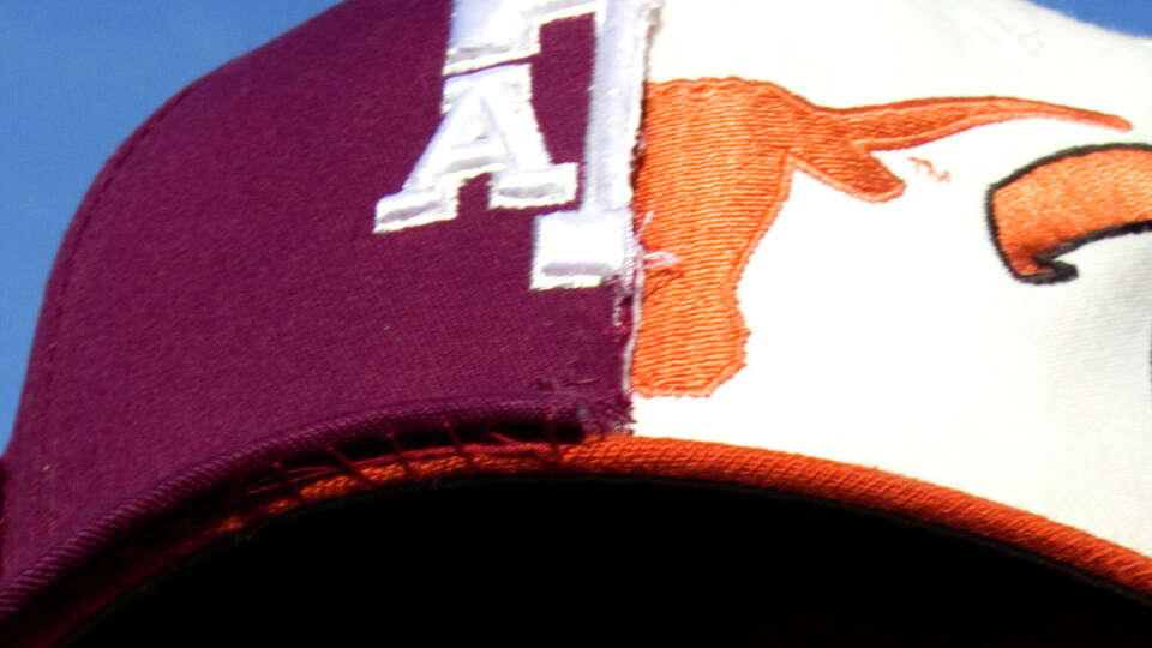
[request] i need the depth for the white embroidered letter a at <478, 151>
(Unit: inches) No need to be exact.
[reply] ~10 inches
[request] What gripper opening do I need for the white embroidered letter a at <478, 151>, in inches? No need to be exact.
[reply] ~1 inch
